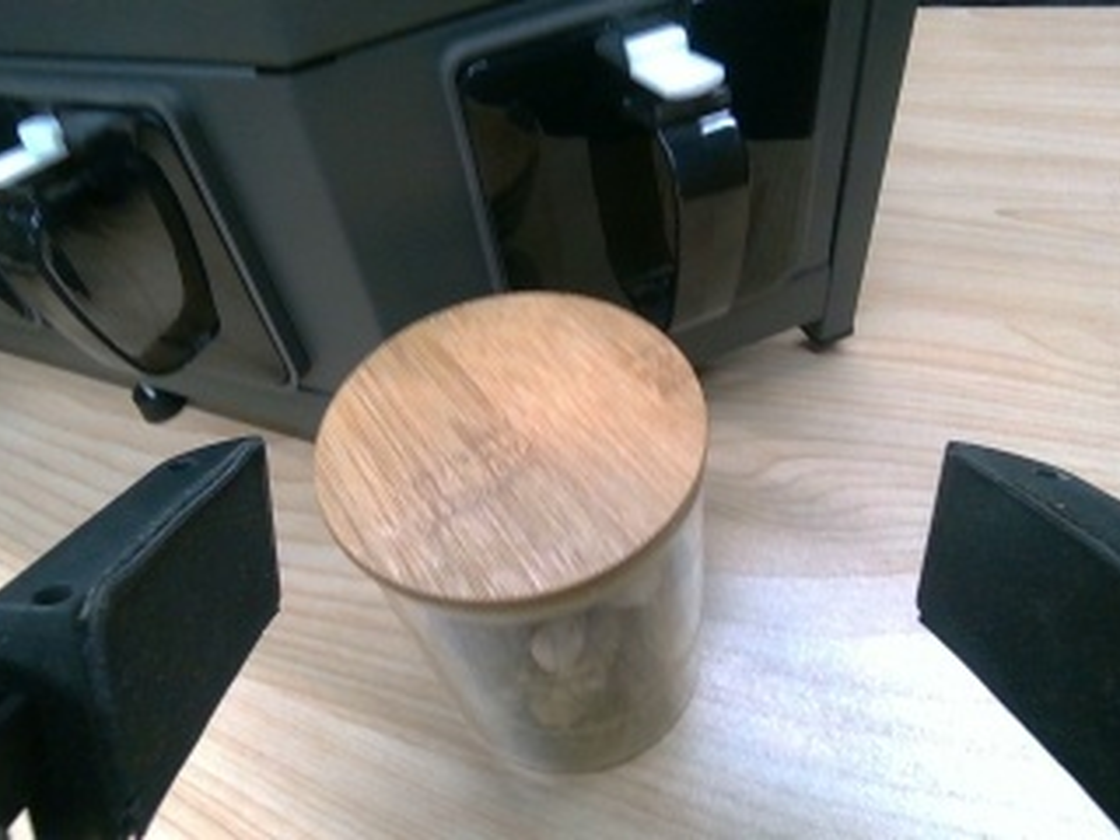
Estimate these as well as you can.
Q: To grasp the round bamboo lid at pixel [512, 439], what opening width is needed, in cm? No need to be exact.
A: 7 centimeters
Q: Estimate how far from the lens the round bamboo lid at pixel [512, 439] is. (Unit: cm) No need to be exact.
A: 13 centimeters
